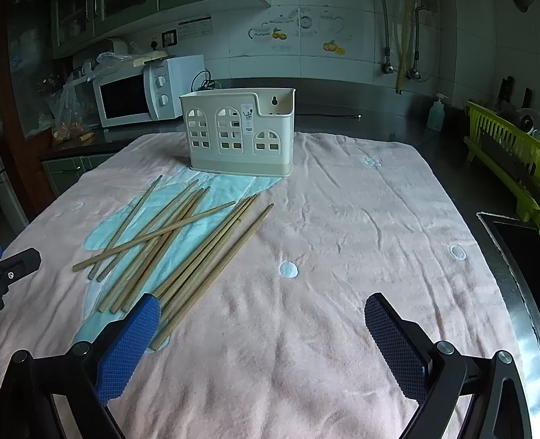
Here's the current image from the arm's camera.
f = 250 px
| point (457,166) depth (from camera) | 53.3 cm. |
| depth to point (119,303) | 21.7 cm. |
| viewer distance to point (420,44) | 76.2 cm. |
| distance from camera to point (184,346) | 18.9 cm. |
